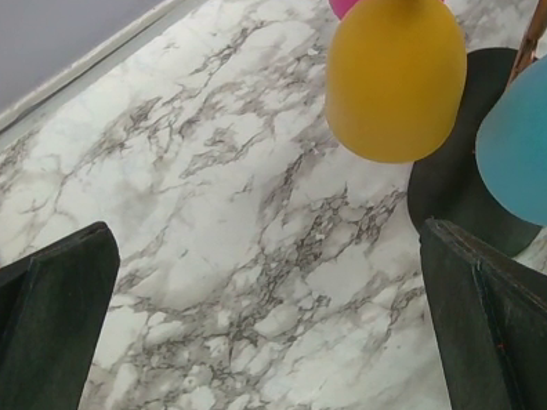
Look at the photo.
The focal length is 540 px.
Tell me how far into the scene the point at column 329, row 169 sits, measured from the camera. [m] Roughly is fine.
Approximately 0.52 meters
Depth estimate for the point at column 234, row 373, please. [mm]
Approximately 470 millimeters
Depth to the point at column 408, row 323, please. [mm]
Approximately 460 millimeters
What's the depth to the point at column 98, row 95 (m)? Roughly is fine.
Approximately 0.60 meters
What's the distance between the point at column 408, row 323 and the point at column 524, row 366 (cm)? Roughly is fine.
Approximately 39 centimeters
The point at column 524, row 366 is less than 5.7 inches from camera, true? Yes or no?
Yes
